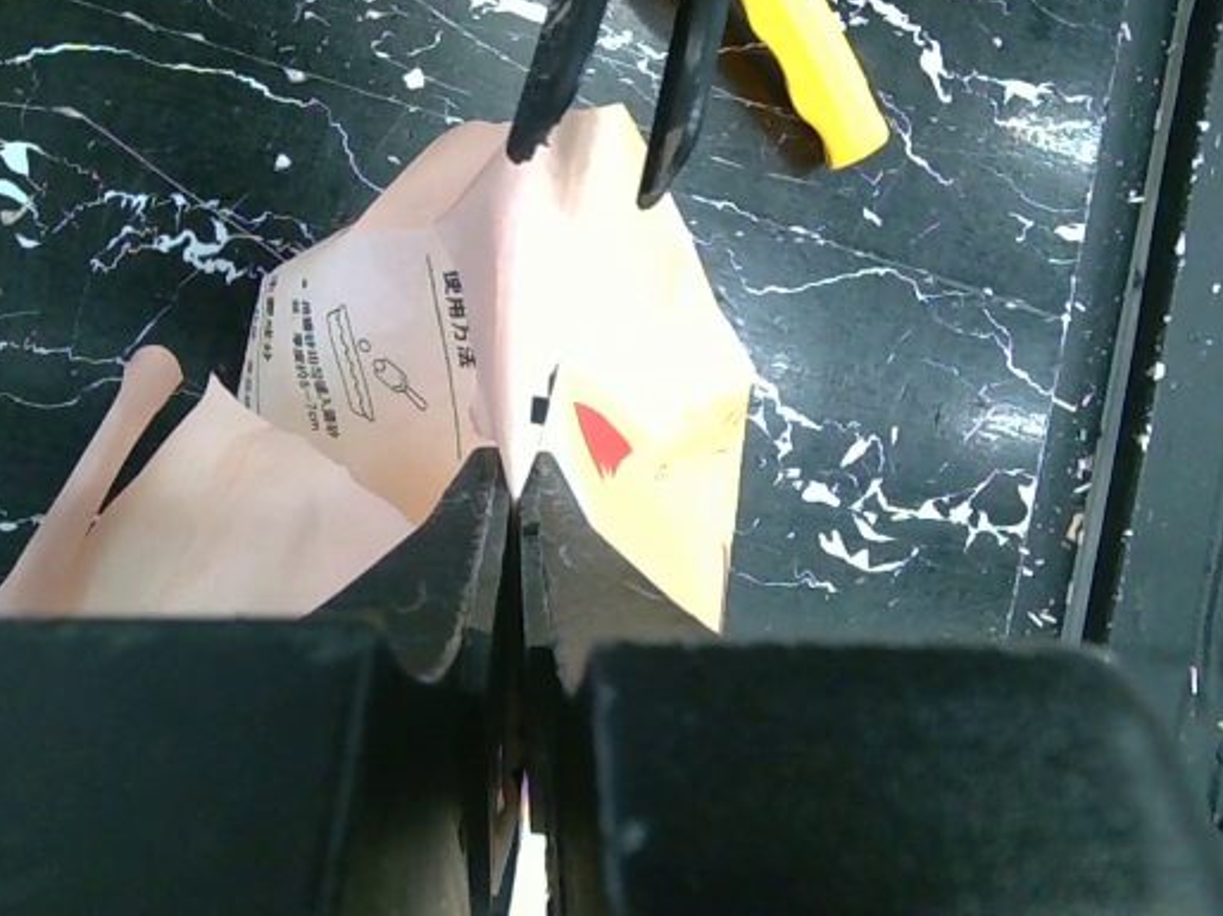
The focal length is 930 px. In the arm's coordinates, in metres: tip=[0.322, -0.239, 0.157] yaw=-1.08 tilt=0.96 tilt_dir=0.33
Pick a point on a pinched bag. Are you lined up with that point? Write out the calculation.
Pinched bag: pixel (474, 346)
Where the gripper would land, going straight down: (412, 447)
Offset right in the image ≈ -0.006 m, ignoring height (the point only appears right of the landing spot because of the viewpoint)
Offset up in the image ≈ 0.021 m
Image right, in the arm's axes = (cos(yaw), sin(yaw)) = (cos(-1.08), sin(-1.08)) = (0.471, -0.882)
Image up, in the arm's axes = (-sin(yaw), cos(yaw)) = (0.882, 0.471)
Move = offset right × image right + offset up × image up = -0.006 × (0.471, -0.882) + 0.021 × (0.882, 0.471) = (0.016, 0.015) m
New position = tip + move = (0.322, -0.239) + (0.016, 0.015) = (0.338, -0.224) m
Length of the move = √(0.016² + 0.015²) = 0.022 m
Lined up (within 0.02 m)? 0.022 ≥ 0.02, so no
